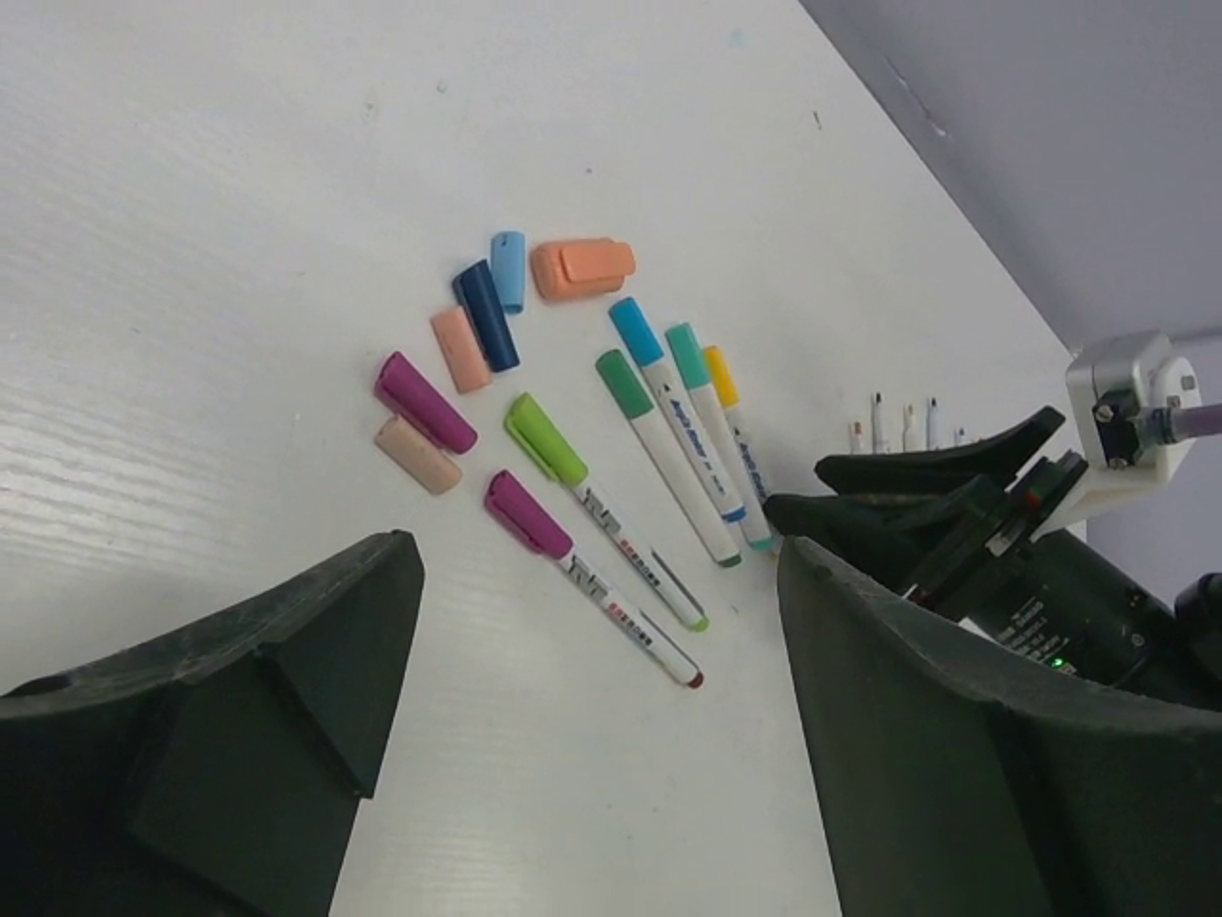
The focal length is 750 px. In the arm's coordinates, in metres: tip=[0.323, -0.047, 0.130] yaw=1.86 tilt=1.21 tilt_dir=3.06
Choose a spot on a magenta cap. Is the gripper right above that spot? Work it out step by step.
Magenta cap: pixel (401, 386)
Spot straight below the gripper: (339, 563)
Gap right in the image ≈ 0.012 m
Gap up in the image ≈ 0.059 m
Image right, in the arm's axes = (cos(yaw), sin(yaw)) = (cos(1.86), sin(1.86)) = (-0.285, 0.958)
Image up, in the arm's axes = (-sin(yaw), cos(yaw)) = (-0.958, -0.285)
Move = gap right × image right + gap up × image up = 0.012 × (-0.285, 0.958) + 0.059 × (-0.958, -0.285) = (-0.060, -0.005) m
Goal = tip + move = (0.323, -0.047) + (-0.060, -0.005) = (0.263, -0.052) m
Length of the move = √((-0.060)² + (-0.005)²) = 0.060 m
Lined up (within 0.02 m)? 0.060 ≥ 0.02, so no
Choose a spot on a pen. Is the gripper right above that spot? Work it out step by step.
Pen: pixel (506, 497)
Spot straight below the gripper: (339, 563)
Gap right in the image ≈ 0.057 m
Gap up in the image ≈ 0.026 m
Image right, in the arm's axes = (cos(yaw), sin(yaw)) = (cos(1.86), sin(1.86)) = (-0.285, 0.958)
Image up, in the arm's axes = (-sin(yaw), cos(yaw)) = (-0.958, -0.285)
Move = gap right × image right + gap up × image up = 0.057 × (-0.285, 0.958) + 0.026 × (-0.958, -0.285) = (-0.041, 0.047) m
Goal = tip + move = (0.323, -0.047) + (-0.041, 0.047) = (0.282, 0.000) m
Length of the move = √((-0.041)² + 0.047²) = 0.062 m
Lined up (within 0.02 m)? 0.062 ≥ 0.02, so no
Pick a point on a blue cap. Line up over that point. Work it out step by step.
Blue cap: pixel (625, 314)
Spot straight below the gripper: (339, 563)
Gap right in the image ≈ 0.117 m
Gap up in the image ≈ 0.114 m
Image right, in the arm's axes = (cos(yaw), sin(yaw)) = (cos(1.86), sin(1.86)) = (-0.285, 0.958)
Image up, in the arm's axes = (-sin(yaw), cos(yaw)) = (-0.958, -0.285)
Move = gap right × image right + gap up × image up = 0.117 × (-0.285, 0.958) + 0.114 × (-0.958, -0.285) = (-0.143, 0.080) m
Goal = tip + move = (0.323, -0.047) + (-0.143, 0.080) = (0.180, 0.033) m
Length of the move = √((-0.143)² + 0.080²) = 0.164 m
Lined up before the move (within 0.02 m)? 0.164 ≥ 0.02, so no
